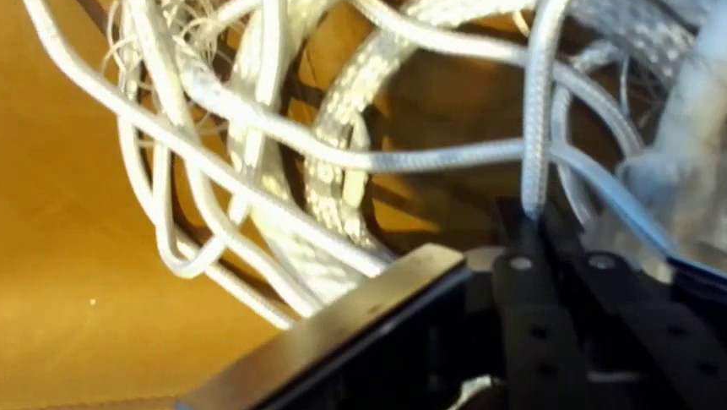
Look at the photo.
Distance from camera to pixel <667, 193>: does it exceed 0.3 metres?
No.
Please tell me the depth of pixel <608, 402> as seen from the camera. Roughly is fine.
0.09 metres.
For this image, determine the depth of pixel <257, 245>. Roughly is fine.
0.23 metres.
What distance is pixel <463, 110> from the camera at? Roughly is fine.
0.19 metres.
